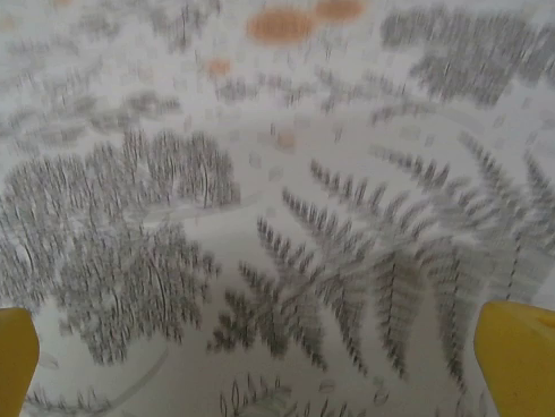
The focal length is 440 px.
Along the gripper's pointing direction, how far is the fingertip plane from the floral table cover at pixel [254, 150] (centimeters)? Round it. Reply in plain English.
=> About 12 cm along the axis.
